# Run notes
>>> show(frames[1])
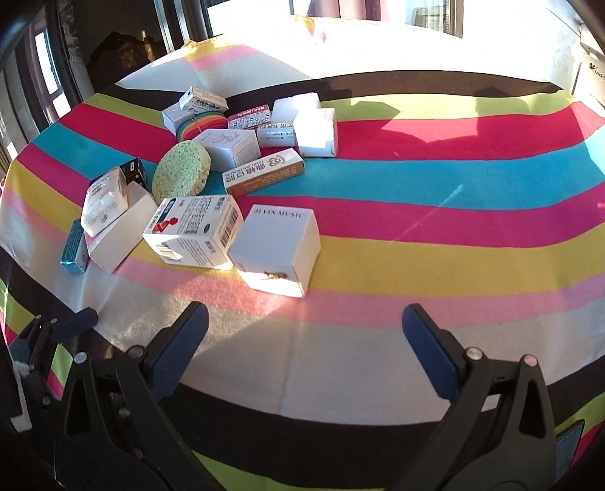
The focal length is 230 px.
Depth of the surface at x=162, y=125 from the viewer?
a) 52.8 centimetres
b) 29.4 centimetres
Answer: b)
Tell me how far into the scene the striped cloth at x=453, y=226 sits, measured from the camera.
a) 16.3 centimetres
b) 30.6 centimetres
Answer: a)
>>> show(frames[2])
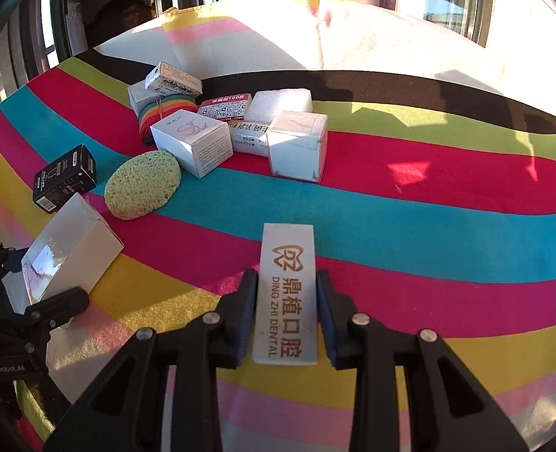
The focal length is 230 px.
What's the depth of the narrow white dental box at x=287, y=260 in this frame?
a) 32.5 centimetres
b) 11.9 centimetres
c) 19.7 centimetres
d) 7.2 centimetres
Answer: b)
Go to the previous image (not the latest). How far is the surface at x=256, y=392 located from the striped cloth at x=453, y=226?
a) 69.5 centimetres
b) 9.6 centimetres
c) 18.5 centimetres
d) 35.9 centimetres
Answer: c)
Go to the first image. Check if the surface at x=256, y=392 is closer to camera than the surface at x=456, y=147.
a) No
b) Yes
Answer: b)
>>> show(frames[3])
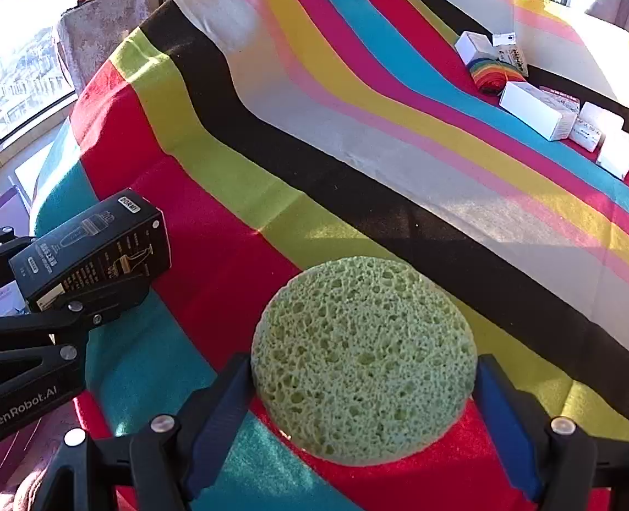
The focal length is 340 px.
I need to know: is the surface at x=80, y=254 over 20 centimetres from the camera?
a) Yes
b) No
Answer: b)
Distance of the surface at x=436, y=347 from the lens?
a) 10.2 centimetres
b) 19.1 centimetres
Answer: a)
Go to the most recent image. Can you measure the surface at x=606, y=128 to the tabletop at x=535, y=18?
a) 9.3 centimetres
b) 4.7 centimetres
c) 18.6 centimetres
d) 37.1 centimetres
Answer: c)
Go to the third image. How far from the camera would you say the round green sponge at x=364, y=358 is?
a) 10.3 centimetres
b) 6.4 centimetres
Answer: a)
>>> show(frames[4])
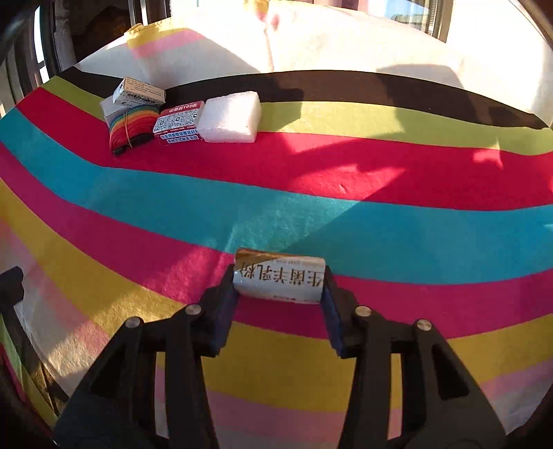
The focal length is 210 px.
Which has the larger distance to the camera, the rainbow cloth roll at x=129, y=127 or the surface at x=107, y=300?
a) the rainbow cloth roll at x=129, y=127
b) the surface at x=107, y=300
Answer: a)
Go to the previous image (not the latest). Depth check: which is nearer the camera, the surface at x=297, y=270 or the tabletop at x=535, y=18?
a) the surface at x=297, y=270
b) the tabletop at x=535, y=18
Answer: a)
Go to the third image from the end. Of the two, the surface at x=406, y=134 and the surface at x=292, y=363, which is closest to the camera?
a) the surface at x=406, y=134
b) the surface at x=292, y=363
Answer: b)
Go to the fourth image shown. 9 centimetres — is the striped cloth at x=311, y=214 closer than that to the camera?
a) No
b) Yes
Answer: a)
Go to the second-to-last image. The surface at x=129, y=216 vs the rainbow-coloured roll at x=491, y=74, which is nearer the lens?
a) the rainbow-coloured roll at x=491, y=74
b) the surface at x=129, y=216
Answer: b)
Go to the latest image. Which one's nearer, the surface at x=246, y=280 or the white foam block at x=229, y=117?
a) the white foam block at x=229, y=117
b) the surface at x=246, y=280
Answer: b)
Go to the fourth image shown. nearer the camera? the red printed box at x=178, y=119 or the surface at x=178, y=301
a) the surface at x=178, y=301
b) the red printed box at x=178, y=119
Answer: a)
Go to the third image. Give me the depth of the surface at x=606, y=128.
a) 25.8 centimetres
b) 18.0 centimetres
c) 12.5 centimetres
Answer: a)
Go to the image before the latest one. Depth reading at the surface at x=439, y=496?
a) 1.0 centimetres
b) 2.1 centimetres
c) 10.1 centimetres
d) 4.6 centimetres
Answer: c)
